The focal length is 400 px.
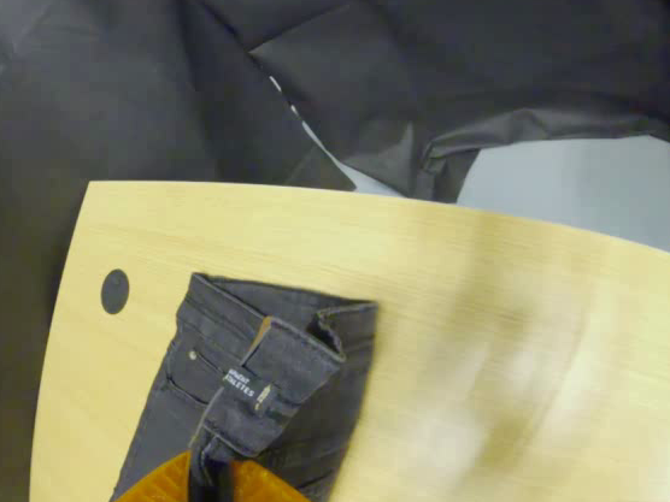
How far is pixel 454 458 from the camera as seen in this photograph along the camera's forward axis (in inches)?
8.50

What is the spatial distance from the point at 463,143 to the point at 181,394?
98.6 cm

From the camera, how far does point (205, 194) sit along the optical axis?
369 millimetres

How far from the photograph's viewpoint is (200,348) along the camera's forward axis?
31.0 centimetres

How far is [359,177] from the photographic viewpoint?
1078mm

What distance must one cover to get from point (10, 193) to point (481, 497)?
23.50 inches

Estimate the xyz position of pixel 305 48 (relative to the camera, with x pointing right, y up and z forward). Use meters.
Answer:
(-0.023, 0.461, 0.695)

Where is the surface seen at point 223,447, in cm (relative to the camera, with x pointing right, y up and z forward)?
(-3.7, -8.2, 12.2)

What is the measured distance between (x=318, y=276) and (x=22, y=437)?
1.737ft

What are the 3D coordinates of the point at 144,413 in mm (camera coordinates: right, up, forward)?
(-182, -185, 322)

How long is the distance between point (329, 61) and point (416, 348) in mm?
713

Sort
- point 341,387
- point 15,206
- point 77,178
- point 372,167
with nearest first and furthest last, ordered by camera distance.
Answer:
1. point 341,387
2. point 15,206
3. point 77,178
4. point 372,167

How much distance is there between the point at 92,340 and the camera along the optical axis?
15.32 inches

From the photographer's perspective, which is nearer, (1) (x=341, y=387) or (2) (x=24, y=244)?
(1) (x=341, y=387)

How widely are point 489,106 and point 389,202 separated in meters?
0.825

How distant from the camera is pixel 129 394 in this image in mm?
341

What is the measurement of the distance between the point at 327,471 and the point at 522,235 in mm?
218

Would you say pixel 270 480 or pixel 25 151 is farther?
pixel 25 151

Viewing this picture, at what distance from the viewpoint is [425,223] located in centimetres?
27.4

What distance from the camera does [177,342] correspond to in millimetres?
324

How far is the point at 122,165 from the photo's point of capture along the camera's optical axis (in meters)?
0.502

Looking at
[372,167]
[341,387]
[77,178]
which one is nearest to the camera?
[341,387]

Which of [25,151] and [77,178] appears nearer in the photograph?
[25,151]
